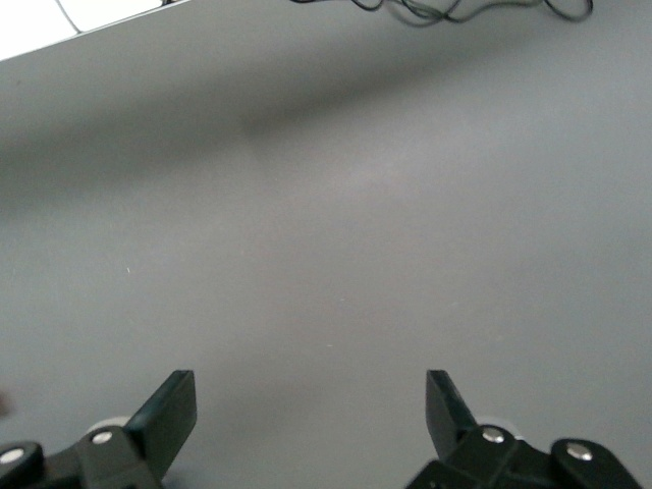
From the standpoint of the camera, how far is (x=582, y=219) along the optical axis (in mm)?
572

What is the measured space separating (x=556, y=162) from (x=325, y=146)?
0.34m

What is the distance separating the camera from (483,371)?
1.876 feet

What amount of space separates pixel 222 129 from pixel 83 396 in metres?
0.41

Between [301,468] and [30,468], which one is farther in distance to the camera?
[301,468]

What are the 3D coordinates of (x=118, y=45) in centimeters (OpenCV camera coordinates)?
(-27.7, -26.6, 51.6)

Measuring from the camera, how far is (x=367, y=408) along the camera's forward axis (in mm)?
563

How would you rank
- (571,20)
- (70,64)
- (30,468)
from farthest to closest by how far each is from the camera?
(571,20) → (70,64) → (30,468)

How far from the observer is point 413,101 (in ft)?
1.80

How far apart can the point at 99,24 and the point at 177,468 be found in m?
0.61

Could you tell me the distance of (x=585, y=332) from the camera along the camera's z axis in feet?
1.90

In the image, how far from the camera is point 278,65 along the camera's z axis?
0.53m

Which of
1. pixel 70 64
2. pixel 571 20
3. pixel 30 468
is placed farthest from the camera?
pixel 571 20

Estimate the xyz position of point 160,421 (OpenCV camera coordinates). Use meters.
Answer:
(-0.053, 0.055, 0.123)

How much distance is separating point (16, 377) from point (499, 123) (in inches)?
29.74

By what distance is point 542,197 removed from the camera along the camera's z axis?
566mm

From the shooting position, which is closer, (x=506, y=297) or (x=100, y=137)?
(x=100, y=137)

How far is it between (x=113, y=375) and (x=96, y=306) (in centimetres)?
9.8

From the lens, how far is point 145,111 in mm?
523

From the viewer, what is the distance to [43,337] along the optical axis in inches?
20.93

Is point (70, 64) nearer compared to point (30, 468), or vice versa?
point (30, 468)

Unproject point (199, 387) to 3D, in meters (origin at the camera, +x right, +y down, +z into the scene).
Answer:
(-0.180, 0.197, 0.545)

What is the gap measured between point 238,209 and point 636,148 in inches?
22.90
